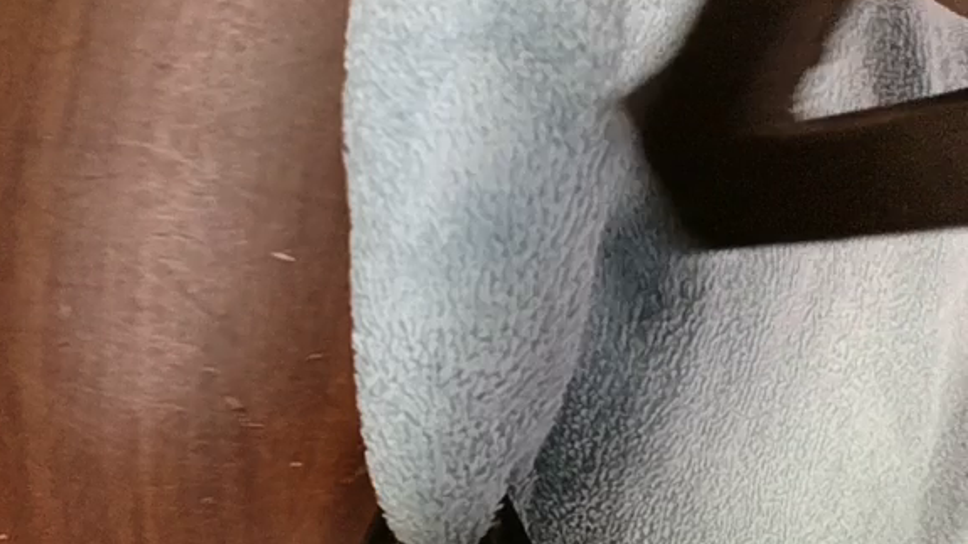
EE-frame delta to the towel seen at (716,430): 5.6 cm right, 0.3 cm up and 1.3 cm forward
